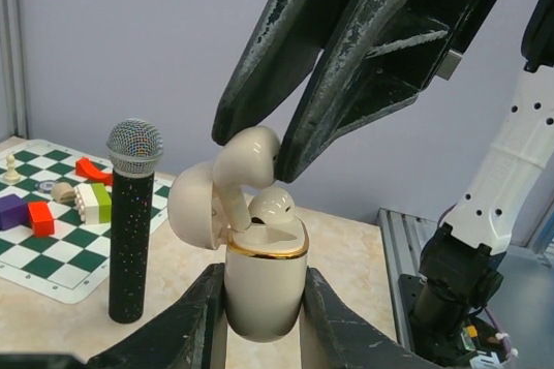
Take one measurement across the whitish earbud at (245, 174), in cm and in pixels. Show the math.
Physical span ~ 1.4 cm
Opposite edges: (216, 158), (266, 187)
Span in pixels = sqrt((266 - 216)**2 + (187 - 158)**2) = 58 px
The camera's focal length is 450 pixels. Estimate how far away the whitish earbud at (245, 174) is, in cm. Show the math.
Distance = focal length * physical span / span in pixels = 450 * 1.4 / 58 = 10.9 cm
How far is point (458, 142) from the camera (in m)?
0.786
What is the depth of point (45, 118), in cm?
87.1
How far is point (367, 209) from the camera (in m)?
0.876
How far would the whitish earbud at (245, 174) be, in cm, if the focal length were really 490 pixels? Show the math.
Distance = focal length * physical span / span in pixels = 490 * 1.4 / 58 = 11.8 cm
